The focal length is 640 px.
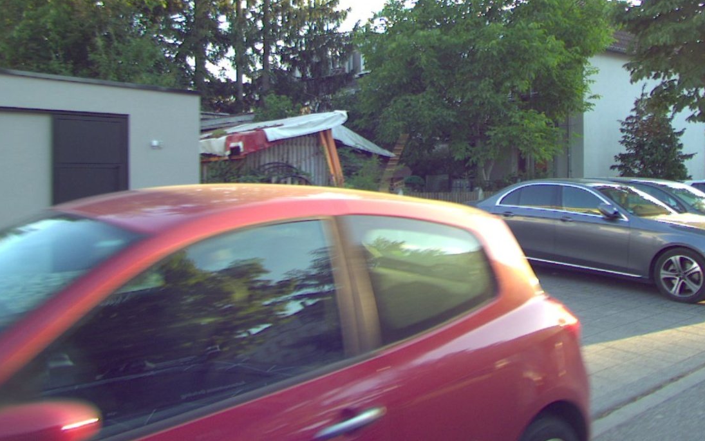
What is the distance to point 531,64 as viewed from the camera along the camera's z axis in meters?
17.0

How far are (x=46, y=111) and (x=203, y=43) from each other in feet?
63.2

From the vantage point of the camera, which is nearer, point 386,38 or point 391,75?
point 386,38

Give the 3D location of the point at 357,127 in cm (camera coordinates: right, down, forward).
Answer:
(16, -297, 2083)

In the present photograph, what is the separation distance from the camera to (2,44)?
1772 centimetres

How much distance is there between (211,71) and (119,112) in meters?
18.6

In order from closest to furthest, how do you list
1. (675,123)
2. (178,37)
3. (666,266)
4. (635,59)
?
1. (666,266)
2. (635,59)
3. (675,123)
4. (178,37)

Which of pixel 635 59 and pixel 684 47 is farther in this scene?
pixel 635 59

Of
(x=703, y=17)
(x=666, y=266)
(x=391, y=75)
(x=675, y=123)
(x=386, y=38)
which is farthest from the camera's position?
(x=675, y=123)

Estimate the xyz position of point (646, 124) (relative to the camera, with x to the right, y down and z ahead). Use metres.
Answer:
(9.94, -3.15, 21.82)

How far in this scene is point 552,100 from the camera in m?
19.7

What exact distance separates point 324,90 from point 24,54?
12.6m

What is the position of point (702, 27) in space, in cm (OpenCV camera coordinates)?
(615, -327, 1125)

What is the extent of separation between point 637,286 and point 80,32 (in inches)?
682

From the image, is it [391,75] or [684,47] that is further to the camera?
[391,75]

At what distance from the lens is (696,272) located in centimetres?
806

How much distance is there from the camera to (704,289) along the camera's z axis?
7.99 metres

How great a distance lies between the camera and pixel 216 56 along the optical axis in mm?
26680

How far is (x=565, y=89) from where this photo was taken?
19.3 m

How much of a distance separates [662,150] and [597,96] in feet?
9.86

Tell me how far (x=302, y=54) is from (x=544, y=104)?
11791 millimetres

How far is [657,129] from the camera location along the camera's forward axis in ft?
71.3

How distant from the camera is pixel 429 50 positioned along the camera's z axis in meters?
17.0
